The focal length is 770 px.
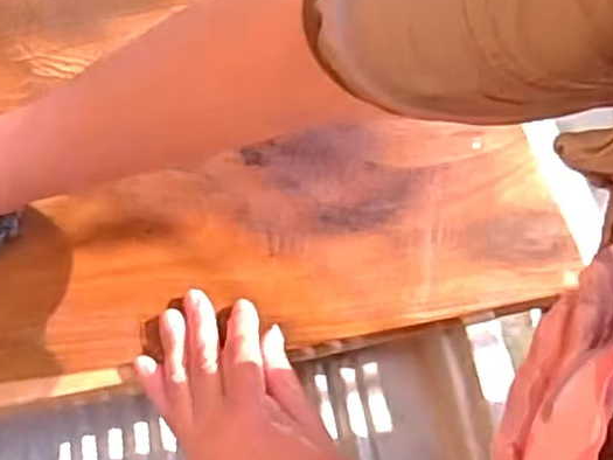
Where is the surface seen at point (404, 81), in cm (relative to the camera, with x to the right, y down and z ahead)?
(3.6, -5.7, 30.8)

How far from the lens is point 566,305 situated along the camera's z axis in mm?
321

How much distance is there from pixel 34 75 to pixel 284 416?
28.7 cm

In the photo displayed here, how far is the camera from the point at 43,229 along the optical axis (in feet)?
1.508

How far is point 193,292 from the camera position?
0.448 meters

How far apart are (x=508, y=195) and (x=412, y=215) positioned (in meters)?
0.071

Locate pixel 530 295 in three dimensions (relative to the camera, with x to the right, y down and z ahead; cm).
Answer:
(13.9, 4.3, 50.5)

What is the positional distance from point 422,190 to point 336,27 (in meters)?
0.237

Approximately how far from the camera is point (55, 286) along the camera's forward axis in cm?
44.2

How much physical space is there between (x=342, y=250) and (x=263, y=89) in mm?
173

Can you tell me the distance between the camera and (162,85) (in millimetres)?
344

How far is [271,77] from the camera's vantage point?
0.343m

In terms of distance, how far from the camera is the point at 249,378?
39.9 cm

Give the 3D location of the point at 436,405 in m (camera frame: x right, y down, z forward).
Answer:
(0.085, 0.118, 0.524)

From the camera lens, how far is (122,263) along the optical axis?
18.00 inches

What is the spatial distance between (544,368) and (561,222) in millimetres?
233

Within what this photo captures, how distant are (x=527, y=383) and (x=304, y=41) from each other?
6.66 inches

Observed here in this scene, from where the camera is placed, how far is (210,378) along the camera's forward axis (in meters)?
0.403
